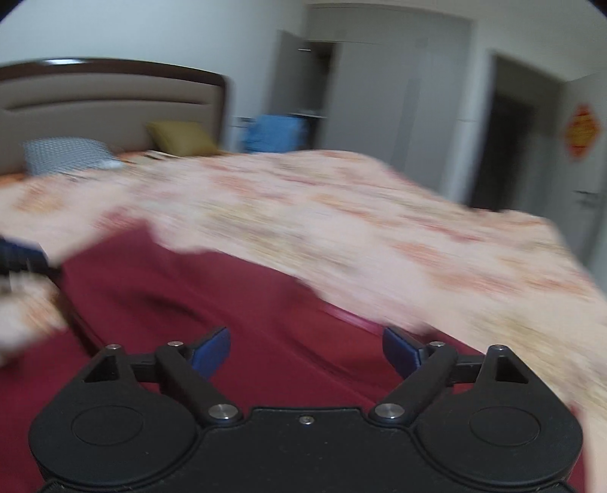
Operator: Quick one: depth of the point at <390, 41>? Measure in cm.
Robot: Approximately 210 cm.
Operator: Quick one: depth of the point at <327, 112>? Measure in cm.
Robot: Approximately 263 cm.
Operator: Quick one: depth of the point at <271, 173>? Measure in cm.
Robot: Approximately 102 cm.
Operator: Quick one: depth of the point at <359, 373>? Measure in cm.
Robot: Approximately 23 cm.
Operator: Quick one: depth of the point at <527, 323>? Measure in cm.
Robot: Approximately 34 cm.
Operator: Quick one: depth of the point at <272, 92>? Measure in cm.
Robot: Approximately 250 cm.
Operator: What depth would a depth sensor at the camera report for the point at <467, 178>? Measure in cm.
Robot: Depth: 227 cm.
Operator: Find the real distance, not the image one, between the point at <272, 92> and the point at <271, 173>. Measure in cm.
Robot: Around 204 cm, point to point.
